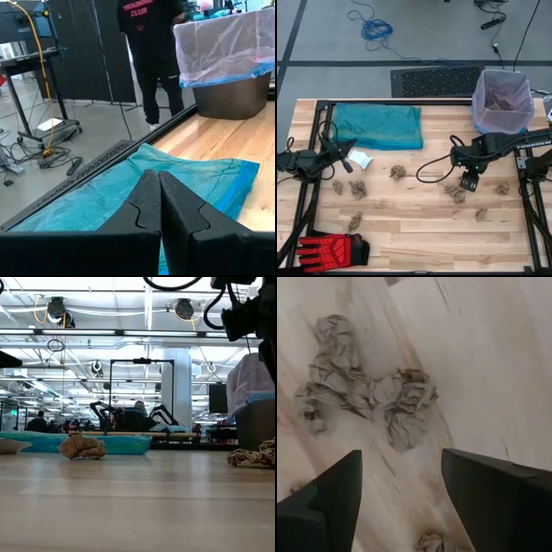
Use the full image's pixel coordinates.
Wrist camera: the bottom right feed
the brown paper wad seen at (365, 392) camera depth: 20.6 cm
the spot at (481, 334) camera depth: 21.5 cm
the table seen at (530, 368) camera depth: 22.6 cm
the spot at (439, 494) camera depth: 24.8 cm
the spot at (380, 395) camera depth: 21.0 cm
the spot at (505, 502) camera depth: 6.5 cm
